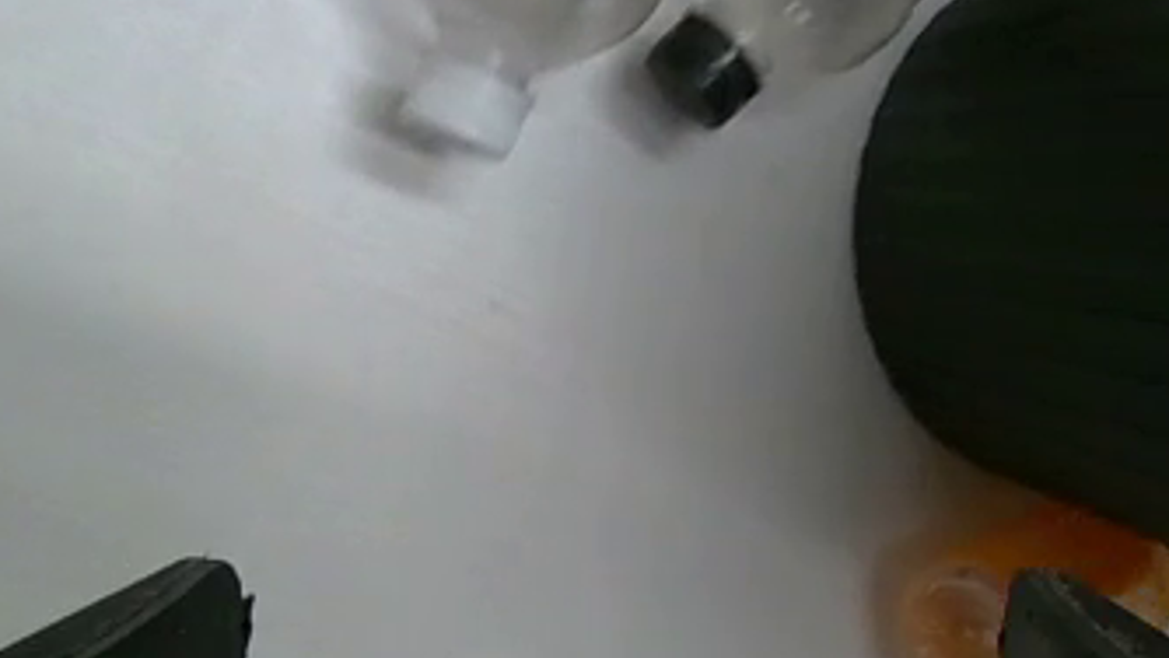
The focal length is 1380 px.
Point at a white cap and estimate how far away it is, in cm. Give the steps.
Location: (460, 103)
Edge pixels: (415, 88), (521, 123)
Span in pixels = √((521 − 415)² + (123 − 88)²) = 112 px
Physical span ≈ 2.8 cm
Distance = focal length × physical span / span in pixels = 1380 × 2.8 / 112 = 34.5 cm
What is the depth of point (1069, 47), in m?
0.359
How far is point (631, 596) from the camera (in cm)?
43.7
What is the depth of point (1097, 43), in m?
0.348
